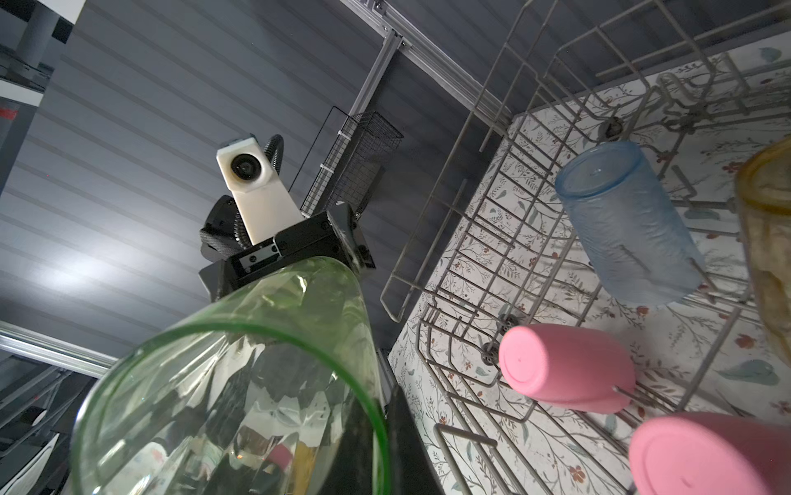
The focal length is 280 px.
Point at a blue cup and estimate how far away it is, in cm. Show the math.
Location: (633, 234)
Endpoints: (584, 151), (670, 301)
Span in pixels = sqrt((670 - 584)^2 + (301 - 151)^2) = 173 px
Physical span ≈ 15.5 cm
Depth = focal length * physical span / span in pixels = 280 * 15.5 / 173 = 25.1 cm
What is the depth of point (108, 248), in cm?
63.6
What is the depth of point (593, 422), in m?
0.313
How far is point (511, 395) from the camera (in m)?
0.414
